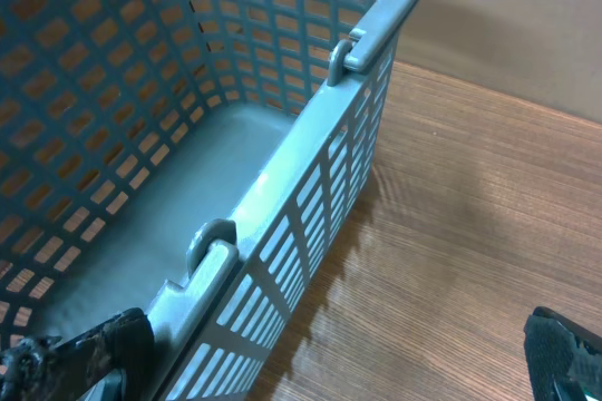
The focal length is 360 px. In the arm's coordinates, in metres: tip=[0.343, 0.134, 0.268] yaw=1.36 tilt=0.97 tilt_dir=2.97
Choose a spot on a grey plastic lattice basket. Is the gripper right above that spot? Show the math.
Grey plastic lattice basket: pixel (170, 120)
Where the gripper would land: (357, 382)
Error right in the picture ≈ -0.214 m
Error up in the picture ≈ 0.271 m
Picture right, in the arm's axes = (cos(yaw), sin(yaw)) = (cos(1.36), sin(1.36)) = (0.209, 0.978)
Picture up, in the arm's axes = (-sin(yaw), cos(yaw)) = (-0.978, 0.209)
Move = error right × picture right + error up × picture up = -0.214 × (0.209, 0.978) + 0.271 × (-0.978, 0.209) = (-0.310, -0.153) m
Target = tip + move = (0.343, 0.134) + (-0.310, -0.153) = (0.033, -0.019) m
Distance to move = √((-0.310)² + (-0.153)²) = 0.346 m
Lined up (within 0.02 m)? 0.346 ≥ 0.02, so no
